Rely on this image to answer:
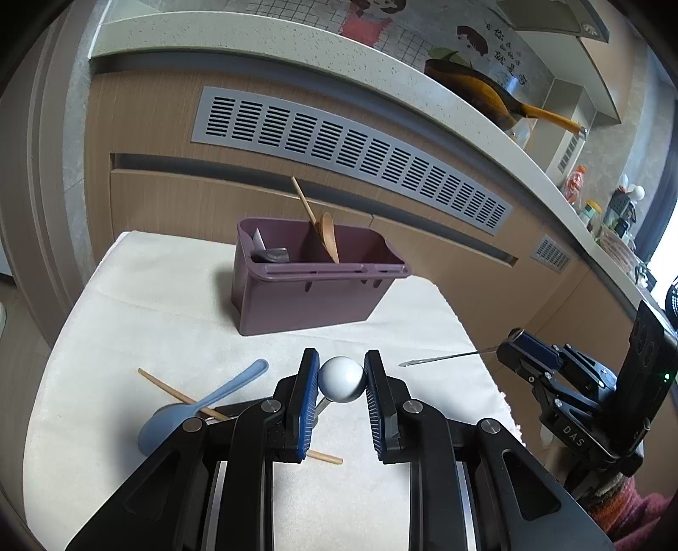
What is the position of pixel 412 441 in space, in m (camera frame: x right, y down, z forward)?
(0.021, 0.045, 0.063)

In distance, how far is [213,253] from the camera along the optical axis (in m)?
0.35

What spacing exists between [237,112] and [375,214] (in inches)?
10.74

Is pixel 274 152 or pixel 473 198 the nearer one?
pixel 274 152

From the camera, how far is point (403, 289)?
467 millimetres

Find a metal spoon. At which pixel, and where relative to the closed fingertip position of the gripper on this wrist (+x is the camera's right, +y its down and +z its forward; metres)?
(341, 379), offset (0.001, 0.002, -0.031)

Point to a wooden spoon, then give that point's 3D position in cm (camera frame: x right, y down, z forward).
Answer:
(330, 237), at (-1.0, -5.5, 29.1)

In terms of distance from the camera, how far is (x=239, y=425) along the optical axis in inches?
2.52

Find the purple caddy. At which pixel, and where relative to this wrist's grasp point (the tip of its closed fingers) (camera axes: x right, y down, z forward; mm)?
[313, 288], offset (-26, -33, 126)

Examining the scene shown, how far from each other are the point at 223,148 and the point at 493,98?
0.60 m

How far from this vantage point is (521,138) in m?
0.83

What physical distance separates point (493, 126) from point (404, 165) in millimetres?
172

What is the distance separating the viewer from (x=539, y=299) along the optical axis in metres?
0.76

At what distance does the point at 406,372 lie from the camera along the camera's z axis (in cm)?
31.8

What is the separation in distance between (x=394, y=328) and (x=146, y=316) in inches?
12.97

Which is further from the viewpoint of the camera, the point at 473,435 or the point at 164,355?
the point at 164,355

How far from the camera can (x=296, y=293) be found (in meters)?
0.25

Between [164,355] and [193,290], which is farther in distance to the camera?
[193,290]

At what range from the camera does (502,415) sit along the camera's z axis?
1.009 feet

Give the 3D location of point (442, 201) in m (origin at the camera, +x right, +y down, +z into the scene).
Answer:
(0.181, -0.150, 0.417)
